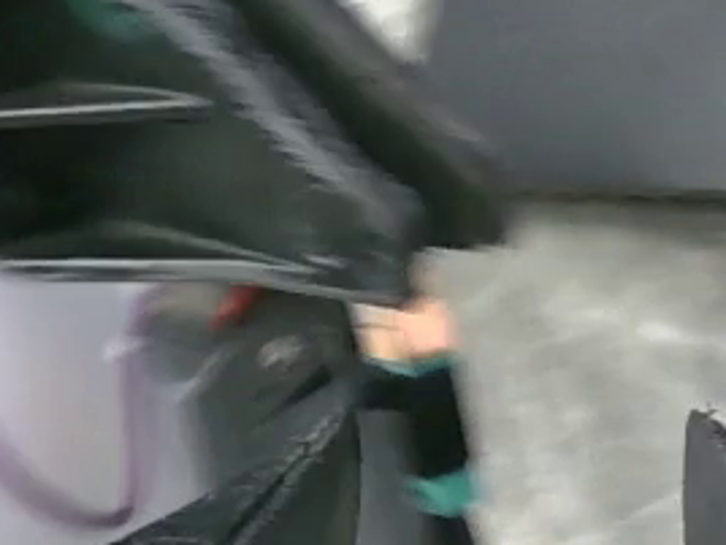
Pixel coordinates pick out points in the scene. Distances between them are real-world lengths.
From the spot at pixel [535, 489], how far is the spot at pixel [556, 269]?
Answer:
7.3cm
From the spot at pixel [456, 302], how far is the spot at pixel [472, 342]?
Answer:
1.9cm
From the spot at pixel [253, 540], how far is the spot at pixel [410, 318]?
Answer:
4.7cm
What's the camera's distance to the spot at pixel [472, 342]?
Answer:
37.5cm
Could you estimate how far the spot at pixel [535, 489] is from the camera?
Answer:
33.7cm
Say the depth of the spot at pixel [456, 302].
Answer:
38.7cm
How far into the scene is the spot at pixel [253, 540], counting from the camera?
Answer:
10.3cm
